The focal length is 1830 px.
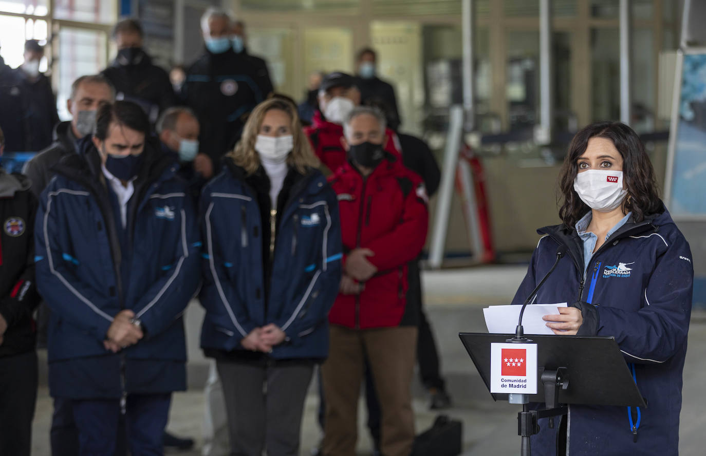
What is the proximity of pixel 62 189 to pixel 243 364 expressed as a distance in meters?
1.02

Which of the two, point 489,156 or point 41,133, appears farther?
point 489,156

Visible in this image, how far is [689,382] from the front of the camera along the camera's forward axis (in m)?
9.59

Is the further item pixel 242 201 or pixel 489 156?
pixel 489 156

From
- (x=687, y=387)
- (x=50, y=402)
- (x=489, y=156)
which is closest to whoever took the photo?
(x=687, y=387)

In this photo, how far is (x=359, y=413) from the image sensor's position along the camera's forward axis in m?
12.0

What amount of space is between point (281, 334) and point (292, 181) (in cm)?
74

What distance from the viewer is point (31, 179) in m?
7.74

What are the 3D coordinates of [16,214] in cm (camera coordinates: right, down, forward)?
(-127, -5, 687)

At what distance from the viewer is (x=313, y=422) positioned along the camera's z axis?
1152 centimetres

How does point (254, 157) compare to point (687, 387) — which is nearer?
point (254, 157)

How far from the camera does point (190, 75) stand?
12156 mm

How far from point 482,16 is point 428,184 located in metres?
12.6

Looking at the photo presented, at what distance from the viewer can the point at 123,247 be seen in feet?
22.9

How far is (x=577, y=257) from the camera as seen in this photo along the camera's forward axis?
4.82m

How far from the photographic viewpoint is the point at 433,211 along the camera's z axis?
21.6m

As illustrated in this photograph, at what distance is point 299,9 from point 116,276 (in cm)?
1525

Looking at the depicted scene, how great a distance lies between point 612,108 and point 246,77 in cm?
1145

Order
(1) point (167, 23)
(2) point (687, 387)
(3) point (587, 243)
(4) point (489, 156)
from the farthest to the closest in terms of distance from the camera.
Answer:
(4) point (489, 156) > (1) point (167, 23) > (2) point (687, 387) > (3) point (587, 243)

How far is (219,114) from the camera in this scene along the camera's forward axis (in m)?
12.0

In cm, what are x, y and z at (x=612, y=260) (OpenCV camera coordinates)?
(67, 8, 471)

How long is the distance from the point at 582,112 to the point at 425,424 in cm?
1190

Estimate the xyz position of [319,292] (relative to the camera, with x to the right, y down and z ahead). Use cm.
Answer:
(-13, 26, 730)
